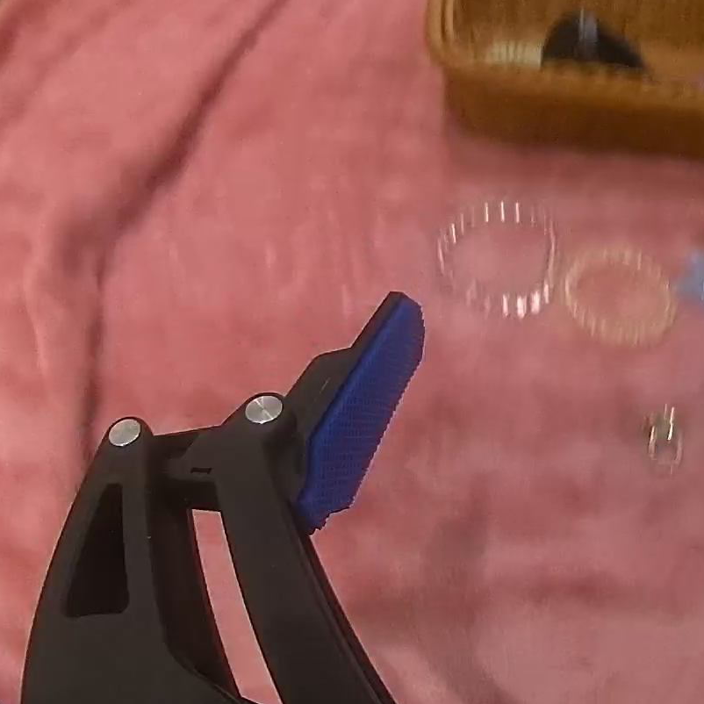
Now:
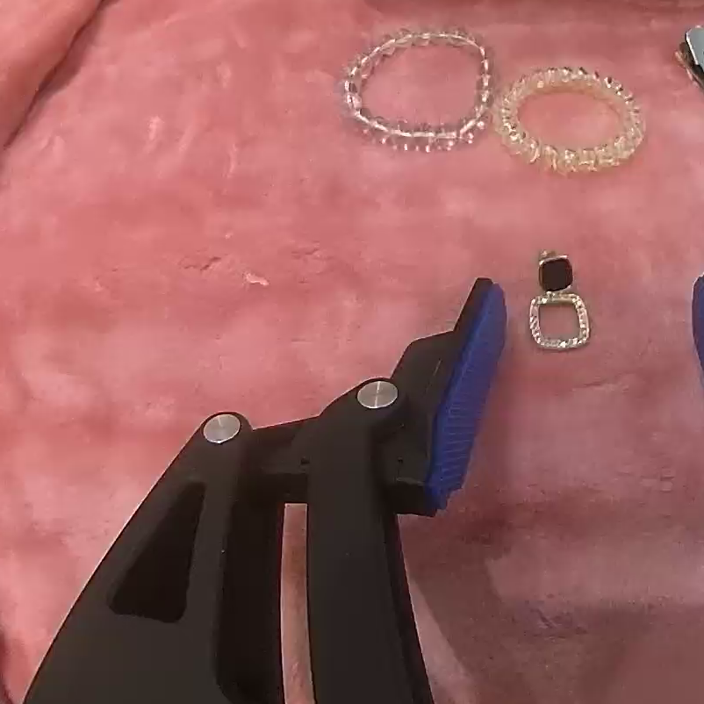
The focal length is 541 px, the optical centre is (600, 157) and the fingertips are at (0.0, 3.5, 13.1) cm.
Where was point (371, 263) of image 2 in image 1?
[464, 406]
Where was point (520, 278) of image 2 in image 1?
[572, 425]
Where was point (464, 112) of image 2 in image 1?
[534, 283]
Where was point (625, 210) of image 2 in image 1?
[653, 378]
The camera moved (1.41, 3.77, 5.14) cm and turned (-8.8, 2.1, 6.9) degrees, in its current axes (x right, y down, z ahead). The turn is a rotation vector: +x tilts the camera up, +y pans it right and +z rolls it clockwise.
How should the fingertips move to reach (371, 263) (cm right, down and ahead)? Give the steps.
Match in image 1: (464, 406)
Lens distortion: large, but it has little effect on this depth
Without the rotation = (464, 406) rotated by (8.8, -2.1, -6.9) degrees = (476, 328)
Parallax in x = 476 − 371 = 105 px
Pixels from centre = 476 − 600 = -124 px
Depth = (focal length × move right − pixels from centre × move ahead) ÷ parallax = (541 × 1.41 − (-124) × 5.14) ÷ 105 = (762.81 − (-637.36)) ÷ 105 = 1400.17 ÷ 105 = 13.3 cm
Right of the camera ≈ -6.1 cm
Down from the camera ≈ 2.8 cm
Offset = (right, down, depth) − fingertips = (-6.1, 2.8, 13.3) − (0.0, 3.5, 13.1) = (-6.1, -0.7, 0.2) cm
Between the fingers? no
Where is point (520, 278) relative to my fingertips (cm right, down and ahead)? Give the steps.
Match in image 1: (572, 425)
Lens distortion: large, but it has little effect on this depth
Without the rotation = (572, 425) rotated by (8.8, -2.1, -6.9) degrees = (580, 331)
Parallax in x = 580 − 520 = 60 px
Pixels from centre = 580 − 600 = -20 px
Depth = (focal length × move right − pixels from centre × move ahead) ÷ parallax = (541 × 1.41 − (-20) × 5.14) ÷ 60 = (762.81 − (-102.8)) ÷ 60 = 865.61 ÷ 60 = 14.4 cm
Right of the camera = (x − centre x) × depth ÷ focal length = (520 − 600) × 14.4 ÷ 541 = -2.1 cm
Down from the camera = (y − centre y) × depth ÷ focal length = (278 − 157) × 14.4 ÷ 541 = 3.2 cm
Offset = (right, down, depth) − fingertips = (-2.1, 3.2, 14.4) − (0.0, 3.5, 13.1) = (-2.1, -0.3, 1.3) cm
Between the fingers? maybe
